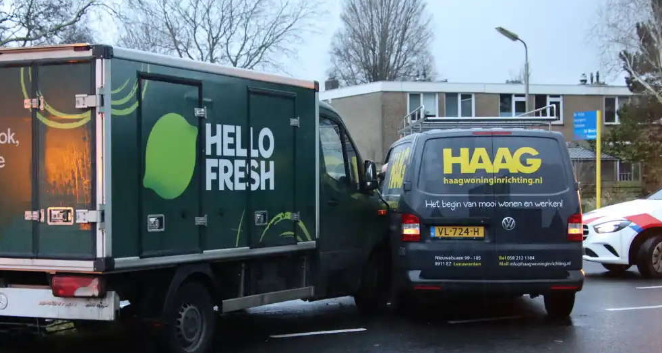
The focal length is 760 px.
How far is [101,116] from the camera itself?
18.2ft

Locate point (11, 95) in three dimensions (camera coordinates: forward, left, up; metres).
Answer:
(5.85, 2.49, 0.63)

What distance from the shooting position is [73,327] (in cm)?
711

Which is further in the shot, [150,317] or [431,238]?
[431,238]

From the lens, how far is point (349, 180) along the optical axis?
8691 mm

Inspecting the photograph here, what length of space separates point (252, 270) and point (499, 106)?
3792cm

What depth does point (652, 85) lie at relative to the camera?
33.0 metres

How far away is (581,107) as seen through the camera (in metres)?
44.8

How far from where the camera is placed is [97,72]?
218 inches

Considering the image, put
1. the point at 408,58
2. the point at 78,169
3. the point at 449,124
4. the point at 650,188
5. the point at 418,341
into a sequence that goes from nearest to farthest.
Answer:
the point at 78,169 → the point at 418,341 → the point at 449,124 → the point at 650,188 → the point at 408,58

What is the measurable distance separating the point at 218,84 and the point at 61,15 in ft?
45.7

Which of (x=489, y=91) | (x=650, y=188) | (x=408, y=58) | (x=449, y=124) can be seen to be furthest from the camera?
(x=408, y=58)

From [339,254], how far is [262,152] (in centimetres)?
171

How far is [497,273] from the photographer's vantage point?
7.88 meters

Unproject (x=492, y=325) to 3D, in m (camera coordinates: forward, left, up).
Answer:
(8.37, -1.77, -1.63)

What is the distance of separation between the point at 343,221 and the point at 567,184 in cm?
241

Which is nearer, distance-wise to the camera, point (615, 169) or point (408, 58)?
point (615, 169)

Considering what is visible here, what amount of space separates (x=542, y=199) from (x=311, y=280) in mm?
2541

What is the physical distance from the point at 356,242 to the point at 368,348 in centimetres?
173

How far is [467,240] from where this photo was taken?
795cm

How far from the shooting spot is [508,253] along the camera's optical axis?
7.89m

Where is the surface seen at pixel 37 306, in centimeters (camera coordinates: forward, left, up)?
(574, 224, -99)

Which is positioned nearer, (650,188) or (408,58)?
(650,188)
